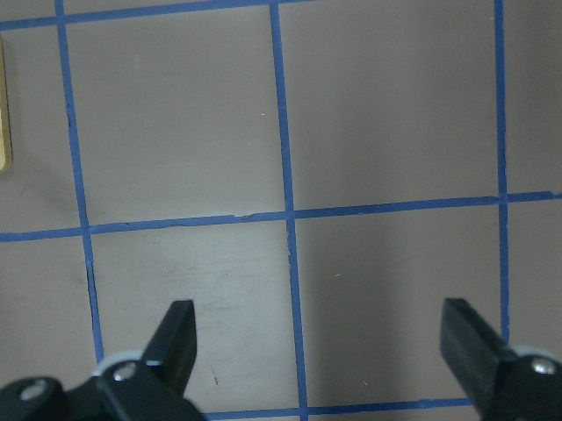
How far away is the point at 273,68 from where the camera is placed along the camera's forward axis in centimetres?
45.3

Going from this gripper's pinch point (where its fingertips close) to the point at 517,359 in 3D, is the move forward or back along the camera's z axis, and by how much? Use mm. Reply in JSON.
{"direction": "back", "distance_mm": 54}

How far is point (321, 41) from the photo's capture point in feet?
1.473

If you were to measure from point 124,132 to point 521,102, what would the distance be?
44.2 cm

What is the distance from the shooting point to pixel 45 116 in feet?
1.531

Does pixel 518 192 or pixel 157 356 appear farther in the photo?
pixel 518 192

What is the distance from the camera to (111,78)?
1.509ft

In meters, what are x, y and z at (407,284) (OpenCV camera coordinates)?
(0.138, 0.087, 0.474)

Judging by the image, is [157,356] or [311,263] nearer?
[157,356]

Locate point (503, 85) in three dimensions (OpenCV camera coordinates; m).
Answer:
(0.235, -0.135, 0.447)

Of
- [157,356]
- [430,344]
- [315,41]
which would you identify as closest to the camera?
[157,356]

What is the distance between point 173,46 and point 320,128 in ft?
0.612

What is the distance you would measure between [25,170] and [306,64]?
0.345 meters

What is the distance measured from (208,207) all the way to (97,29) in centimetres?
23.3

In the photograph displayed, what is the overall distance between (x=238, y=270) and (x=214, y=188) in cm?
9.9

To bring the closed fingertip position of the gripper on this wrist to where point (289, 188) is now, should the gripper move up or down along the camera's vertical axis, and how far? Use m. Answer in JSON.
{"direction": "up", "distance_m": 0.063}

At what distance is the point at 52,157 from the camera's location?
1.546ft

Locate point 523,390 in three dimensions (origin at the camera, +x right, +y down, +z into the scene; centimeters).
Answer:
(5.1, 4.0, 8.9)

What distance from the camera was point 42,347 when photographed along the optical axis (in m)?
0.496

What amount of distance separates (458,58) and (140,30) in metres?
0.350

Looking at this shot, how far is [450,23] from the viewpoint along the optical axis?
44.3 cm

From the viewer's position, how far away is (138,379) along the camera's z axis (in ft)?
0.317

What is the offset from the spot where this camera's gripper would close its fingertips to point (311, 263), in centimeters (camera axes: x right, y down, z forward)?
(1.5, 2.4, 31.5)

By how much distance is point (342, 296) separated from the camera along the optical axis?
0.477 metres

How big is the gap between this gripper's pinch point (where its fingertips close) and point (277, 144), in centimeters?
32.3

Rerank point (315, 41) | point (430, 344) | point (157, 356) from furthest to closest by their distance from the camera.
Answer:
point (430, 344), point (315, 41), point (157, 356)
